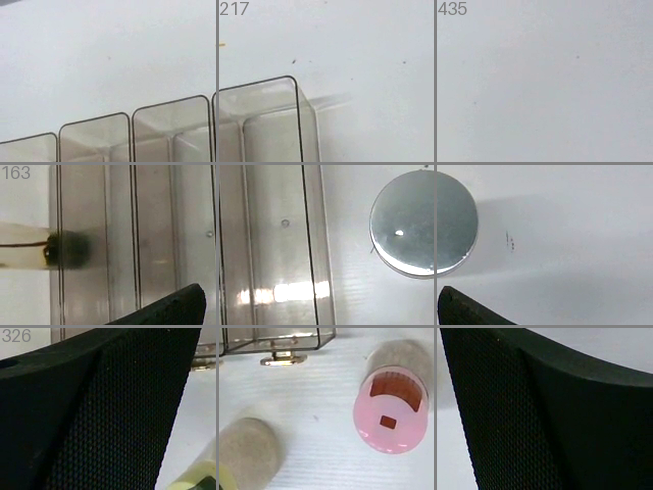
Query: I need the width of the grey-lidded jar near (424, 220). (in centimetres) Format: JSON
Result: {"answer_cm": 5.7}
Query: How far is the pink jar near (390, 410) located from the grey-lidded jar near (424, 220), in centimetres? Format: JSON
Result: {"answer_cm": 12.1}
